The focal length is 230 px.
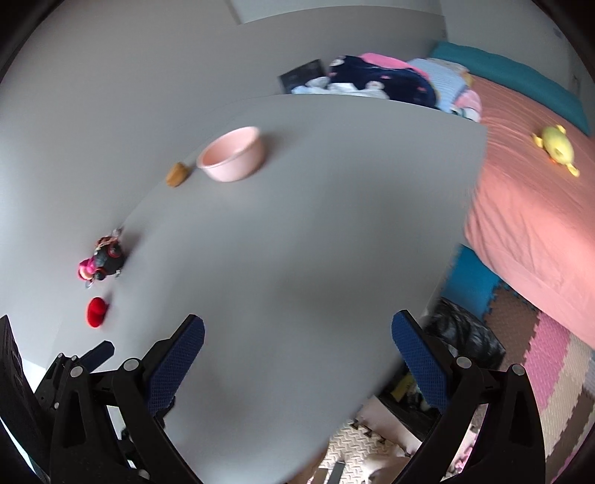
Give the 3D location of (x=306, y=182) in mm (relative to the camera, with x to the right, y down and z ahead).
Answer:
(10, -78, 252)

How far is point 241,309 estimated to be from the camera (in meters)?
0.191

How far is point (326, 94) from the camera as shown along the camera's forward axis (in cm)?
39.5

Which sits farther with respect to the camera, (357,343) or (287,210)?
(287,210)

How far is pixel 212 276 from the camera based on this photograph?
221 millimetres

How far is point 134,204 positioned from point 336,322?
473 millimetres

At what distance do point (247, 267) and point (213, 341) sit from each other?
0.251 feet

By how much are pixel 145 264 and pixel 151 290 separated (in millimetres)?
56

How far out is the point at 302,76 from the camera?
0.515 metres

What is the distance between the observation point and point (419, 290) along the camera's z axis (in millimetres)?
152

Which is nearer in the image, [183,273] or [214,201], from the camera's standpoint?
[183,273]

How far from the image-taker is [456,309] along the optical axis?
1.873ft

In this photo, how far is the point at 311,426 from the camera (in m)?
0.124

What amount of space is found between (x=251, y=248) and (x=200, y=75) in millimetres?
436

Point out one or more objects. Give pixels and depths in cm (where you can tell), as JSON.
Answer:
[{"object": "bowl", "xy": [232, 153]}, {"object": "bed", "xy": [539, 223]}, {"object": "black bag", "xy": [465, 331], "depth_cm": 55.6}, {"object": "yellow toy", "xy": [556, 149]}, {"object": "desk", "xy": [298, 242], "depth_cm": 21.0}]

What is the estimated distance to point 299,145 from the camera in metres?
0.303

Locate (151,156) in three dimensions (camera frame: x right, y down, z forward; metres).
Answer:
(-0.306, -0.201, 0.377)

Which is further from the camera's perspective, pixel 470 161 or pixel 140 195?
pixel 140 195
